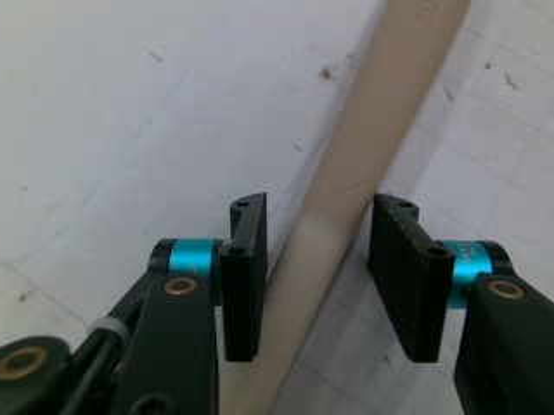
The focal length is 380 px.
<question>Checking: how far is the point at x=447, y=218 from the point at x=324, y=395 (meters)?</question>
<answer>0.061</answer>
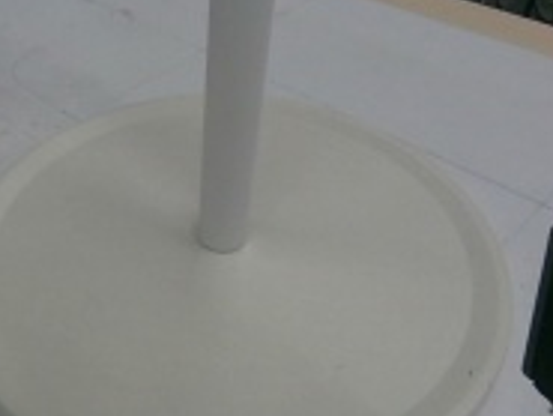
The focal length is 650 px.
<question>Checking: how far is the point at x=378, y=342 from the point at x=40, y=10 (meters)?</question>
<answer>0.332</answer>
